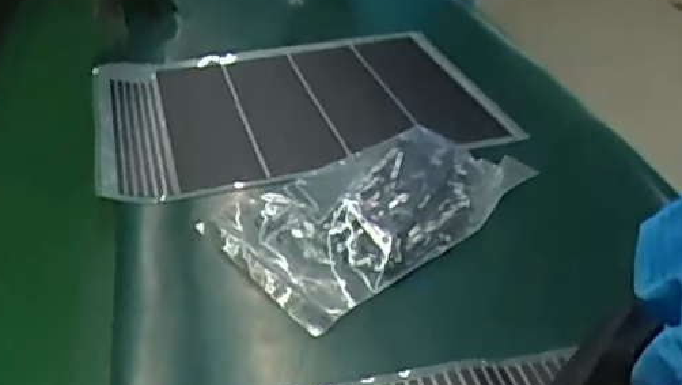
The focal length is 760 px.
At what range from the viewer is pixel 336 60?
736 mm

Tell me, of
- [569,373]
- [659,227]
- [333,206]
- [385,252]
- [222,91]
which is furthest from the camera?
[222,91]

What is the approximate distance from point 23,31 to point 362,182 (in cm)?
64.1

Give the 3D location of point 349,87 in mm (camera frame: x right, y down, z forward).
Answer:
(9, -112, 813)

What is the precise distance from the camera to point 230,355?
1.311 feet

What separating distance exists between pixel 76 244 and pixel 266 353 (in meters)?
0.156

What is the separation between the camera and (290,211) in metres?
0.484

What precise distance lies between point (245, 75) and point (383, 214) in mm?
271

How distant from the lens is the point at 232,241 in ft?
1.488

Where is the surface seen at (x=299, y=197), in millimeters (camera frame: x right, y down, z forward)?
(-27, 4, 498)

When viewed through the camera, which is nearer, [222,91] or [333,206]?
[333,206]

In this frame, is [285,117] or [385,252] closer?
[385,252]

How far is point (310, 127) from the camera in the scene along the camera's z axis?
699 millimetres

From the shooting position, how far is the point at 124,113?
1.963ft

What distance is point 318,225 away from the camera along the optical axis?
472 mm

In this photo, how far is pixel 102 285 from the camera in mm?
438

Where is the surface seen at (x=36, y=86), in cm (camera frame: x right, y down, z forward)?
(-40.4, -14.0, 100.6)

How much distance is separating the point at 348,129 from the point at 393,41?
20.6 cm

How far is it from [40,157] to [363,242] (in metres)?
0.804

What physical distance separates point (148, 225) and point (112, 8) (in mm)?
391

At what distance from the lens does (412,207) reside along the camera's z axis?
0.463 m

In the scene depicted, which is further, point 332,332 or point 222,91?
point 222,91

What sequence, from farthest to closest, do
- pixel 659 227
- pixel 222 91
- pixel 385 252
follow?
pixel 222 91
pixel 385 252
pixel 659 227
